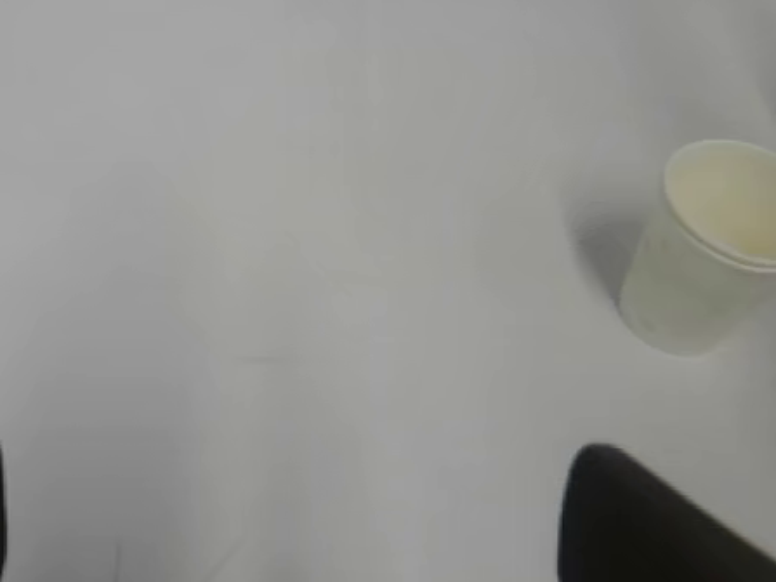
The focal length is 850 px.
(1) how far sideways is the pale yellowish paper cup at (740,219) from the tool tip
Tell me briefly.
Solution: Something like 21.3 centimetres to the right.
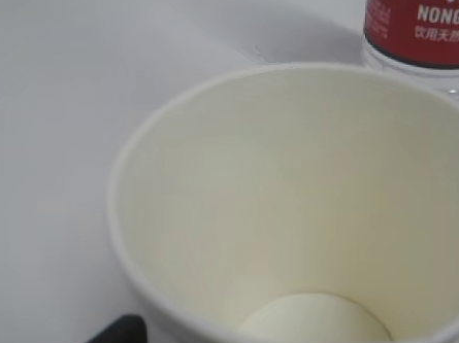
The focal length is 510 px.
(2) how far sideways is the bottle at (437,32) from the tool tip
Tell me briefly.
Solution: Something like 5.0 centimetres to the right.
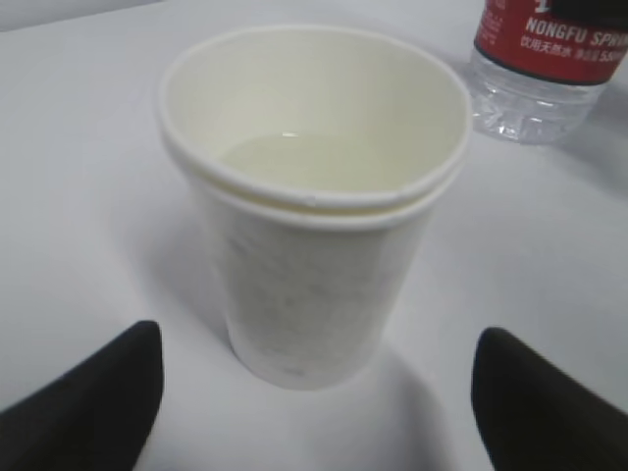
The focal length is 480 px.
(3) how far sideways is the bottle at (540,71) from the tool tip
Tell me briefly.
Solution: Something like 10.1 centimetres to the right.
